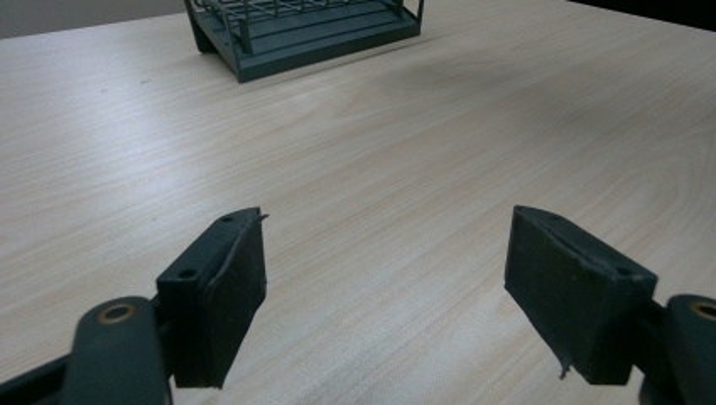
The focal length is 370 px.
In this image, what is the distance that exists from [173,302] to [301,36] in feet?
1.128

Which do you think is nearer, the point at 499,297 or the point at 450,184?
the point at 499,297

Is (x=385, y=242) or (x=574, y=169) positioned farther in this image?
(x=574, y=169)

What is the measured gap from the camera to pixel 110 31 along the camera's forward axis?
417mm

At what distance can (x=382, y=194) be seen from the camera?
0.713ft

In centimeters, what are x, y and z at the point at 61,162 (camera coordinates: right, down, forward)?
(-18.8, -2.5, 23.0)

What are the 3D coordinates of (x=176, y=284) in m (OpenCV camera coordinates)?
(-0.032, 0.014, 0.064)

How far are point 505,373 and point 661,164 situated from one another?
208 mm

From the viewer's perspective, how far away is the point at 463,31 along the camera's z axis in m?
0.456

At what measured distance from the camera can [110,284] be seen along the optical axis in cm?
16.5

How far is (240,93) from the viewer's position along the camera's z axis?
12.08 inches

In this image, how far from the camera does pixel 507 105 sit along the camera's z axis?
307 millimetres

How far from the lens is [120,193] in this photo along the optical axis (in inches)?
8.31

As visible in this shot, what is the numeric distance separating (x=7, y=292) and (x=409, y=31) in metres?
0.410

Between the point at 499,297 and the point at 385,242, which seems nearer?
the point at 499,297

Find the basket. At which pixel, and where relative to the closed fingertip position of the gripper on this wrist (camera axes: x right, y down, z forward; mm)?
(304, 34), offset (-62, -173, 246)

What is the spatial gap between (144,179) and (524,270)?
21.7 centimetres

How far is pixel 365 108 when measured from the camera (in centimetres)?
29.4
